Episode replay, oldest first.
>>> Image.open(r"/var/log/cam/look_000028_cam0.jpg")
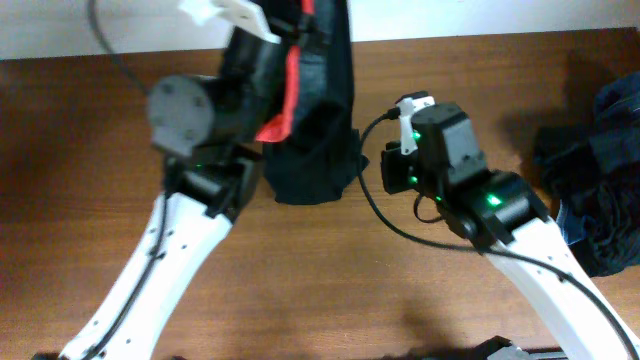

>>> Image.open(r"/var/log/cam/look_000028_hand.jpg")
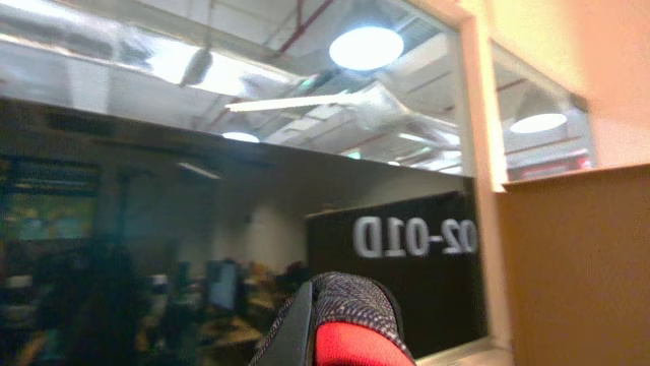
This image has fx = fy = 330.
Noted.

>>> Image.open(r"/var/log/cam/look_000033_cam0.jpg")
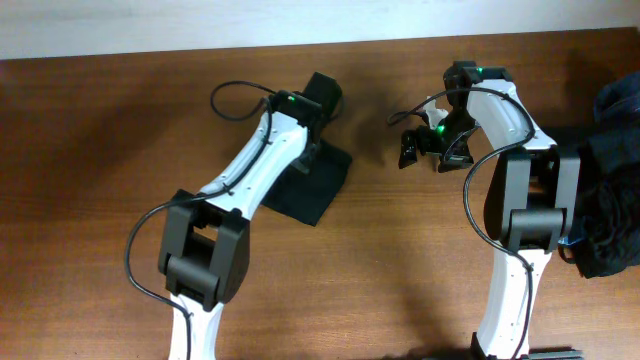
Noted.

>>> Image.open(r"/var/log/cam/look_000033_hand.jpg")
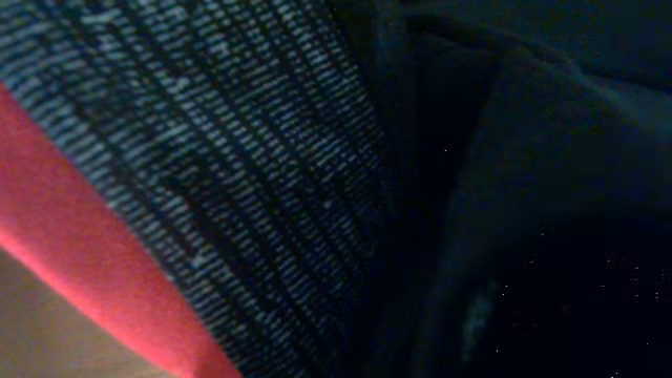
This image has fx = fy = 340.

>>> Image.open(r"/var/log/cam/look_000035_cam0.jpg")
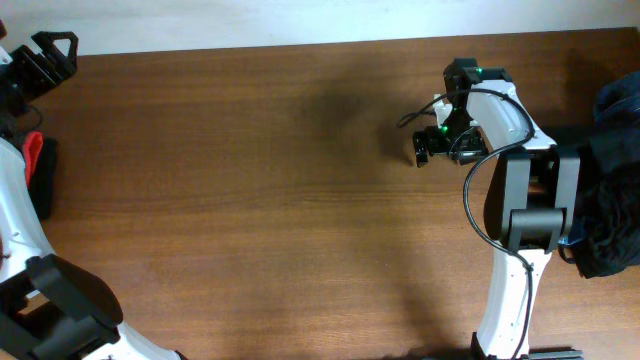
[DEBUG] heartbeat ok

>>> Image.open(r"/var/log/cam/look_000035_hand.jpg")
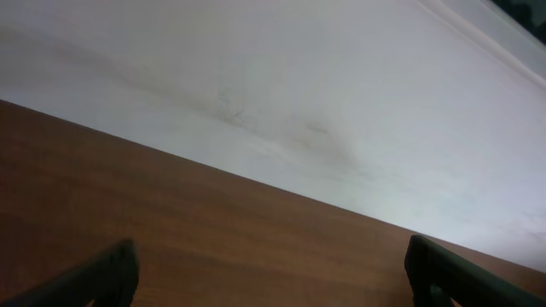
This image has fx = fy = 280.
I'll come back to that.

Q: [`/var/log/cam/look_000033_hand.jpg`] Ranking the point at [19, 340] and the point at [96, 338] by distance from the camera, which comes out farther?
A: the point at [19, 340]
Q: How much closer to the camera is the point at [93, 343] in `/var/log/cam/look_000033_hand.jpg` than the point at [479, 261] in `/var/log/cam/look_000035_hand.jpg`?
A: 42.0 cm
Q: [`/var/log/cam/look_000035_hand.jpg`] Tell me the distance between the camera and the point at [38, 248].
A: 30.9 cm
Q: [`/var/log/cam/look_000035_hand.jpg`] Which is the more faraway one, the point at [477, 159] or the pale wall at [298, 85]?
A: the point at [477, 159]
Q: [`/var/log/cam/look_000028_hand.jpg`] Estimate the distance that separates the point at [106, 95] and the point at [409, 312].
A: 66.5 cm
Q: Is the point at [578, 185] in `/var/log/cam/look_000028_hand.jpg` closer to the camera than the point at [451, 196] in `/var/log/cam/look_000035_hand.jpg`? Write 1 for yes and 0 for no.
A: 0
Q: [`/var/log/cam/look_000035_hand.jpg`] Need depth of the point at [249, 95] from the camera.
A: 36.4 cm
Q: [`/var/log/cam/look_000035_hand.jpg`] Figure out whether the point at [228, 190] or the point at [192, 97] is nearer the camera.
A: the point at [192, 97]
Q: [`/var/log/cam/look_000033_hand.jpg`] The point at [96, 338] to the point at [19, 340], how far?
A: 13.9 cm
